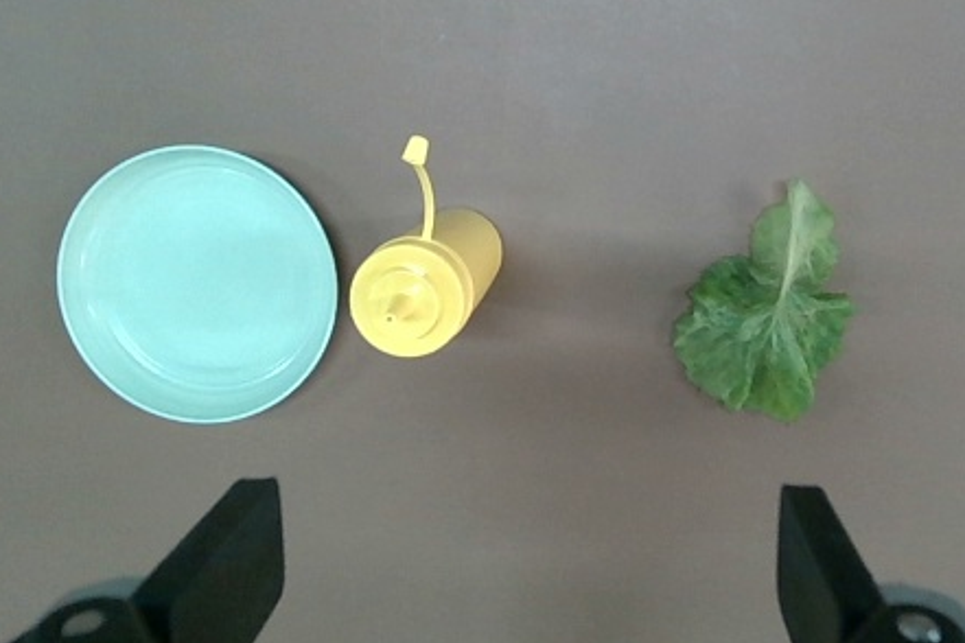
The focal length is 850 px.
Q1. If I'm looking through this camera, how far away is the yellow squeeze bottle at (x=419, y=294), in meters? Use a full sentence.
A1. The camera is separated from the yellow squeeze bottle at (x=419, y=294) by 0.441 meters.

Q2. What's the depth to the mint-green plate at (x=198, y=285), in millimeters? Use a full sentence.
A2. The depth of the mint-green plate at (x=198, y=285) is 606 millimeters.

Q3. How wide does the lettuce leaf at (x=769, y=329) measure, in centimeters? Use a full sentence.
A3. The physical width of the lettuce leaf at (x=769, y=329) comes out to 13.6 centimeters.

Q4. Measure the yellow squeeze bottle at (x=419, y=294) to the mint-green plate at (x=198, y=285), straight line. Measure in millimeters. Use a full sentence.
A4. From the yellow squeeze bottle at (x=419, y=294) to the mint-green plate at (x=198, y=285) it is 255 millimeters.

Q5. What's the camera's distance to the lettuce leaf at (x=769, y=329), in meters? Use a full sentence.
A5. In camera coordinates, the lettuce leaf at (x=769, y=329) has a depth of 0.595 meters.

